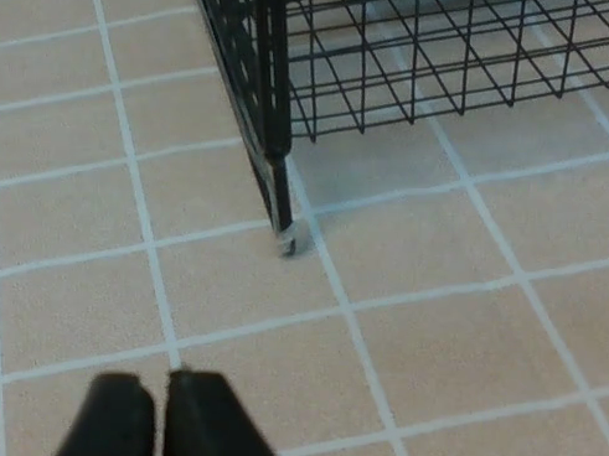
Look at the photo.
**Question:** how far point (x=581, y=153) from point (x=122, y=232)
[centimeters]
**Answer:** 14.2 cm

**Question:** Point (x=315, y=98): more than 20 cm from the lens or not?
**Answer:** yes

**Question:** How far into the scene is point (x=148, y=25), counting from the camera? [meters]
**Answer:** 0.412 m

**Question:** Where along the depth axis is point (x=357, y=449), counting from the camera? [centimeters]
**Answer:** 27.9 cm

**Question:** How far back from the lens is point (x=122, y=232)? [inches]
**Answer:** 13.1 in

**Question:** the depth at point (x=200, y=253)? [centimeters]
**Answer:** 32.6 cm

